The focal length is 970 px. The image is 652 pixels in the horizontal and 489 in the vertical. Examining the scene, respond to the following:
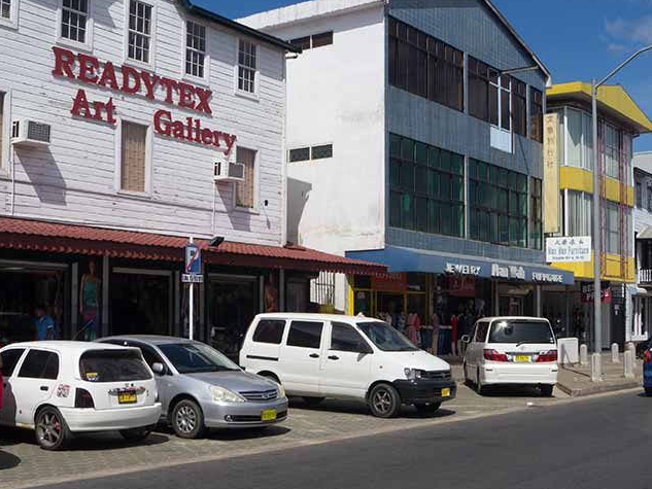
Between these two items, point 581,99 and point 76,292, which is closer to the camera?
point 76,292

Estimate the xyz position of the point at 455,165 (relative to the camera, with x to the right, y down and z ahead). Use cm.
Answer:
(438, -268, 3256)

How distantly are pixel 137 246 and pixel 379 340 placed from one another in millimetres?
5115

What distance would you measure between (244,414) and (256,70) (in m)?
13.0

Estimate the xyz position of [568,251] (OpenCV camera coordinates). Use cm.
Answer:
(853, 26, 3382)

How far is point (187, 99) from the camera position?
77.0 ft

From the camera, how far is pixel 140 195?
2228cm

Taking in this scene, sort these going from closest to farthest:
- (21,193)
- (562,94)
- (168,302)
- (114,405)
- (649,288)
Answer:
(114,405)
(21,193)
(168,302)
(562,94)
(649,288)

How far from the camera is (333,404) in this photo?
790 inches

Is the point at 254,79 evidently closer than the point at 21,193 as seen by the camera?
No

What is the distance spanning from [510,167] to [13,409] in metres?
25.4

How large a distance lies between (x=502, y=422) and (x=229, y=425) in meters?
5.25

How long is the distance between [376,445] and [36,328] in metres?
8.28

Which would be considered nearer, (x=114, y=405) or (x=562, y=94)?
(x=114, y=405)

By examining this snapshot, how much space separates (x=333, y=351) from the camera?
18283 mm

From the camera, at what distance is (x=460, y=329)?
33.4 meters

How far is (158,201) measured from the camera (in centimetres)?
2272

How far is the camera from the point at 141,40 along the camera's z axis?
888 inches

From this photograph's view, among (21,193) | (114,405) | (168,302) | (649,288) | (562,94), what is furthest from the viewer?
(649,288)

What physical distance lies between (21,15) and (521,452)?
13.4m

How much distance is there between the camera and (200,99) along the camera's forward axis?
2383 cm

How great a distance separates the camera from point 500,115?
35.6 meters

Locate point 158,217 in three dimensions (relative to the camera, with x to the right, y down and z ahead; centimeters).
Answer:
(-384, -62, 2271)
